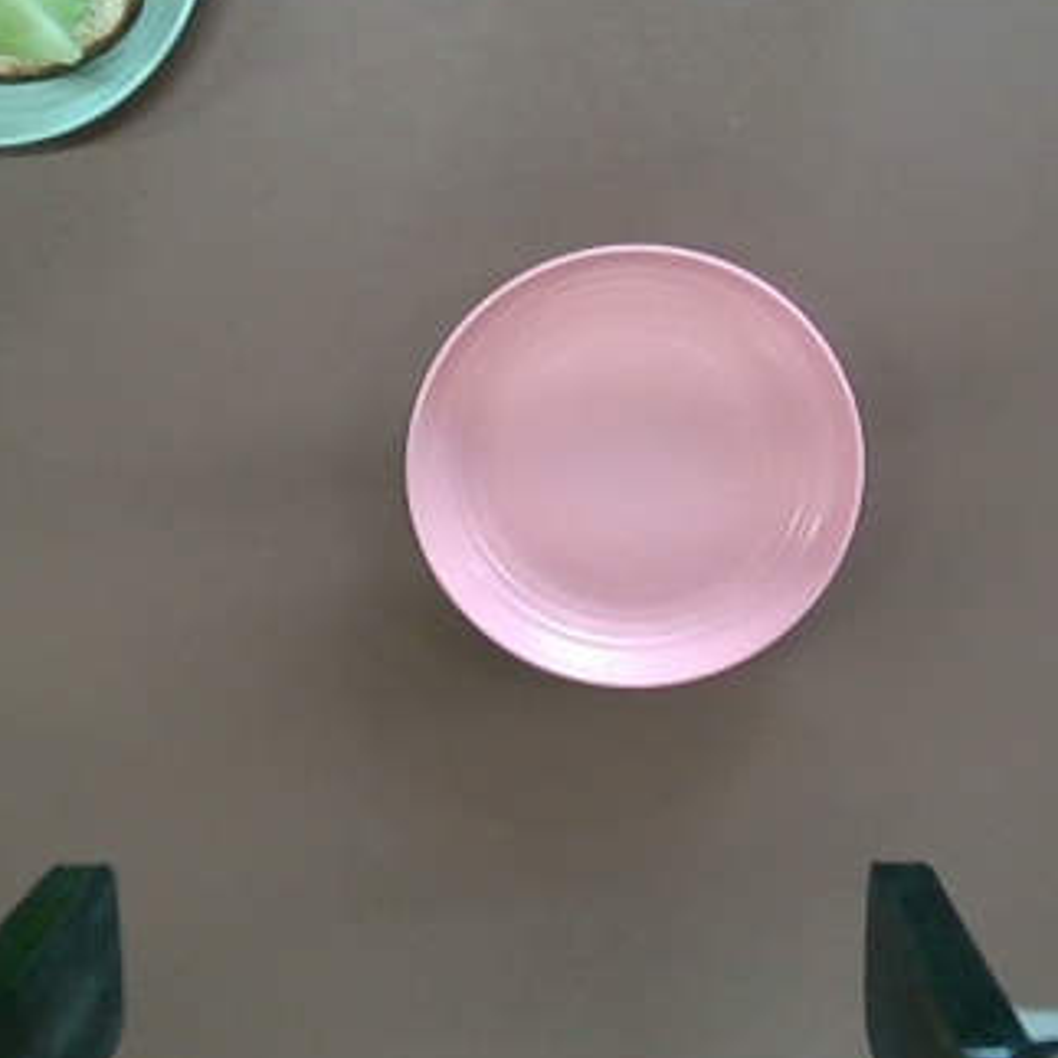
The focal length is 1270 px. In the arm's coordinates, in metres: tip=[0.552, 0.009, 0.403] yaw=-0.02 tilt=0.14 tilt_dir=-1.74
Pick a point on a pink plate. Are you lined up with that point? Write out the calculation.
Pink plate: pixel (637, 447)
Going straight down, the gripper lands at: (571, 347)
Offset right in the image ≈ 0.028 m
Offset up in the image ≈ -0.045 m
Image right, in the arm's axes = (cos(yaw), sin(yaw)) = (cos(-0.02), sin(-0.02)) = (1.000, -0.020)
Image up, in the arm's axes = (-sin(yaw), cos(yaw)) = (0.020, 1.000)
Move = offset right · image right + offset up · image up = 0.028 · (1.000, -0.020) + (-0.045) · (0.020, 1.000) = (0.027, -0.046) m
New position = tip + move = (0.552, 0.009) + (0.027, -0.046) = (0.579, -0.037) m
Length of the move = √(0.027² + (-0.046)²) = 0.053 m
Lined up (within 0.02 m)? 0.053 ≥ 0.02, so no
